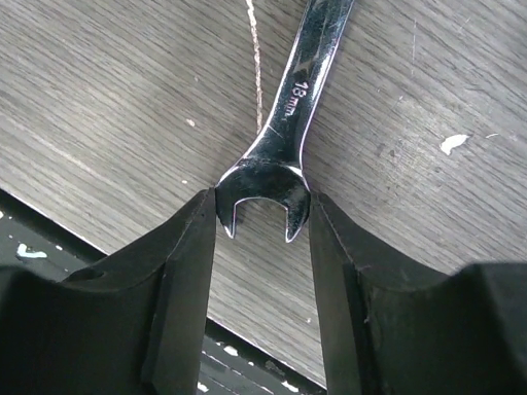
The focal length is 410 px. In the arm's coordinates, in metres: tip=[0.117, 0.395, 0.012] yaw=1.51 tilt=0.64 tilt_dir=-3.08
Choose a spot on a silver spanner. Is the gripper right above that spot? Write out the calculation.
Silver spanner: at (268, 173)
Spot straight below the gripper: (262, 201)
Gap right in the picture: about 0.002 m
Gap up in the picture: about 0.011 m
Picture right, in the arm's axes = (cos(yaw), sin(yaw)) = (cos(1.51), sin(1.51)) = (0.061, 0.998)
Picture up, in the arm's axes = (-sin(yaw), cos(yaw)) = (-0.998, 0.061)
Move = gap right * picture right + gap up * picture up = 0.002 * (0.061, 0.998) + 0.011 * (-0.998, 0.061) = (-0.011, 0.003) m
Target = tip + move = (0.117, 0.395) + (-0.011, 0.003) = (0.106, 0.398) m
Distance to move = sqrt((-0.011)^2 + 0.003^2) = 0.011 m
Lined up (within 0.02 m)? 0.011 < 0.02, so yes
